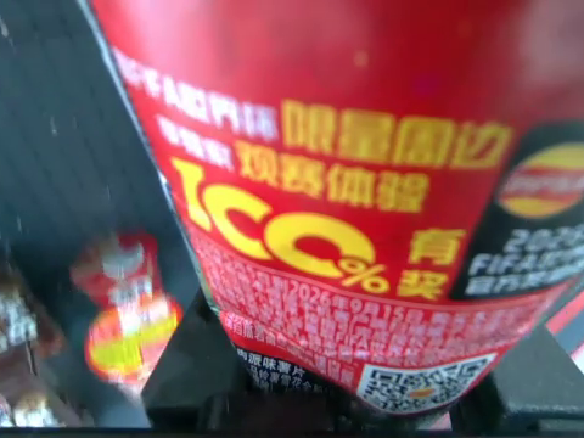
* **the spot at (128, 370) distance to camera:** 358 mm
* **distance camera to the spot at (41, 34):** 350 mm
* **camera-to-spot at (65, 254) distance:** 468 mm
